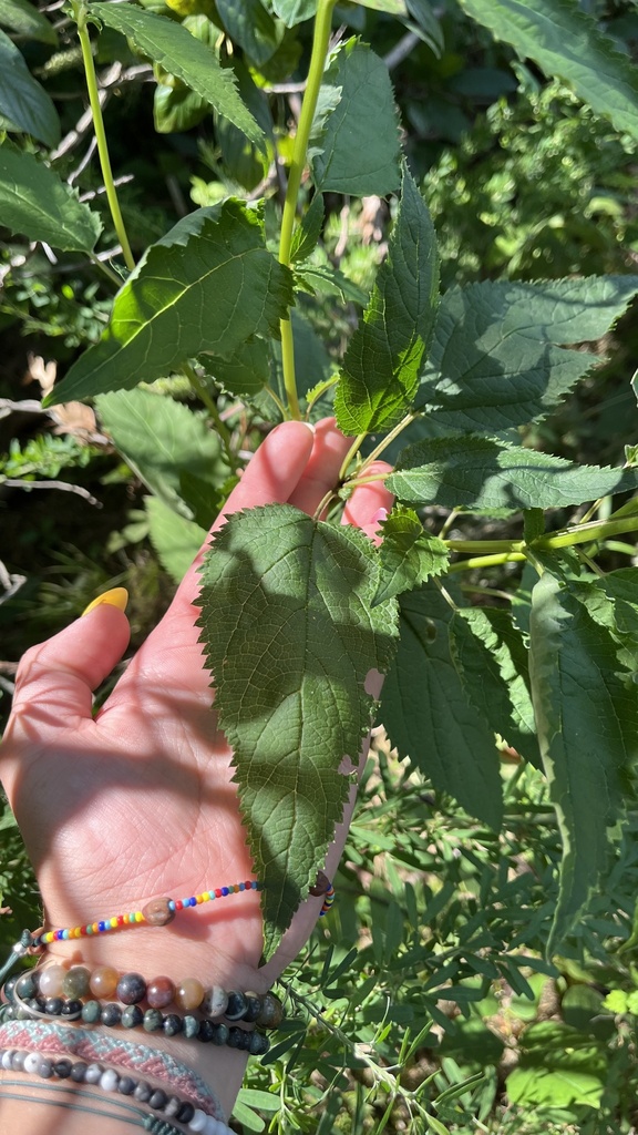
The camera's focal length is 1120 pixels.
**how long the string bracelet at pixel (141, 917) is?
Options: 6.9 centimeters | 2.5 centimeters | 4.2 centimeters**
6.9 centimeters

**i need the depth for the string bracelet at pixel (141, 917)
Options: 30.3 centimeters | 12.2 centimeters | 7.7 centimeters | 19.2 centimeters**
30.3 centimeters

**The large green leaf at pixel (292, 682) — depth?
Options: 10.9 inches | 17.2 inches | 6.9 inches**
10.9 inches

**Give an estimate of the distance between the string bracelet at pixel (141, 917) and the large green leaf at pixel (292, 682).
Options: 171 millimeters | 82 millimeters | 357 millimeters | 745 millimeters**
82 millimeters

